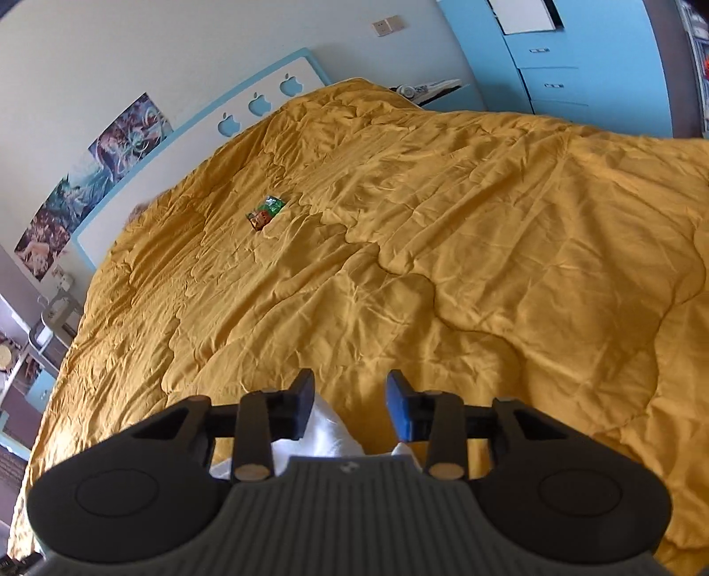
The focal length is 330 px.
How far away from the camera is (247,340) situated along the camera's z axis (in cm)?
35.2

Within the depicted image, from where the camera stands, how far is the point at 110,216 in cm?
130.4

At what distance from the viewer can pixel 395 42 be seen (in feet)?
4.352

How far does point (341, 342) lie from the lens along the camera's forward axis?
280mm

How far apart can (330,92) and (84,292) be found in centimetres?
163.9

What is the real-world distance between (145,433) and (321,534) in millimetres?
54

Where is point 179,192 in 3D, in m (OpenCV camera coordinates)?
(-0.662, -0.411, 1.113)

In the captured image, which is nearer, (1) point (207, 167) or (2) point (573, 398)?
(2) point (573, 398)

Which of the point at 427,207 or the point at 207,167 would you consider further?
the point at 207,167

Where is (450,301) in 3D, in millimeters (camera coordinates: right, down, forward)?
(79, 2, 255)

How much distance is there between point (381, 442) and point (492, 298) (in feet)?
0.434

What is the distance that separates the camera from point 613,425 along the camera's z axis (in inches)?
4.69

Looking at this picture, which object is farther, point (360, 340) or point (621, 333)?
point (360, 340)

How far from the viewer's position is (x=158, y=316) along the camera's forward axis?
2.389 ft

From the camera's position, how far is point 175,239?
1.067 m

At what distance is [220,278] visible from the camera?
640 mm

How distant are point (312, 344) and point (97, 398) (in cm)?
63.9
